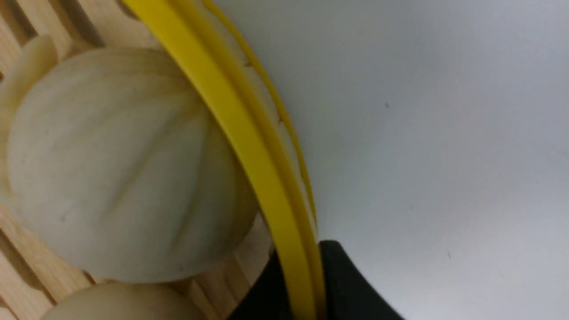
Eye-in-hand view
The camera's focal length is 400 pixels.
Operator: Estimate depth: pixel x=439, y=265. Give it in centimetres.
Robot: 15.7cm
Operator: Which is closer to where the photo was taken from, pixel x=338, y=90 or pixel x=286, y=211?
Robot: Pixel x=286, y=211
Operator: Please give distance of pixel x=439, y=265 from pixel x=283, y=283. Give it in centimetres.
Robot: 9.0cm
